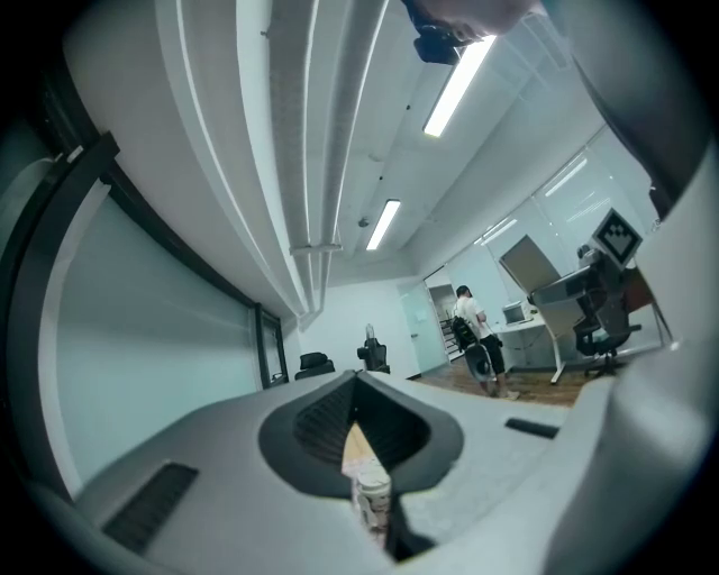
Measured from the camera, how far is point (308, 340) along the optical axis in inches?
127.10

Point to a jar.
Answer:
(371, 498)

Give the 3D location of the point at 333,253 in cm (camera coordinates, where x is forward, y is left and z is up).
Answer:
(385.2, 56.9, 79.1)

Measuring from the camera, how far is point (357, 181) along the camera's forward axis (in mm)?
2158

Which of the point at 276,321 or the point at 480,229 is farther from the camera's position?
the point at 480,229

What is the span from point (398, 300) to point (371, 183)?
8.568 ft

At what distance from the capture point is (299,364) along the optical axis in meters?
2.21

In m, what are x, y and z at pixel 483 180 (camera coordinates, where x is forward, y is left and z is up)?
(2.086, -2.025, 1.728)

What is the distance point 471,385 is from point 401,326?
6.159 ft

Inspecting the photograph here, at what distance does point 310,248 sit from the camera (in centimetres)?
124.8

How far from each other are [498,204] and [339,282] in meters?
3.33

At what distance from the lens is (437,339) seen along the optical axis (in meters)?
3.73

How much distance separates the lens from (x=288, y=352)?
2.23 m

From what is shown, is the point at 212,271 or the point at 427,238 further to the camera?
the point at 427,238

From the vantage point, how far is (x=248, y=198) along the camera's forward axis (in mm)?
733

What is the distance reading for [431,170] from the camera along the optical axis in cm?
226.4

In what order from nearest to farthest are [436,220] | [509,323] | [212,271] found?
[212,271] → [509,323] → [436,220]

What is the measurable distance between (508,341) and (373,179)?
10.330 feet
